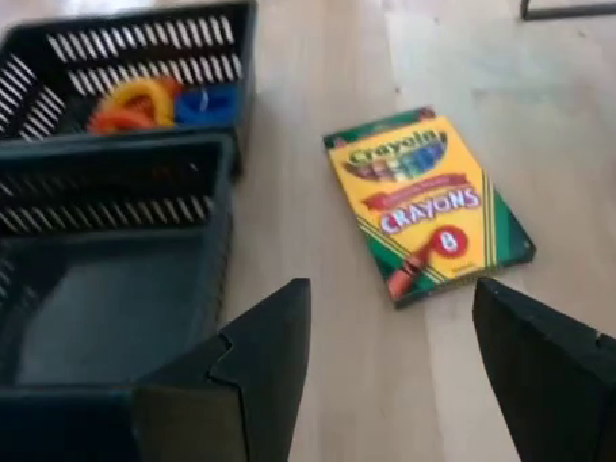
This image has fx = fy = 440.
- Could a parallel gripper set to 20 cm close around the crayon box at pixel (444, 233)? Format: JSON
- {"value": true}
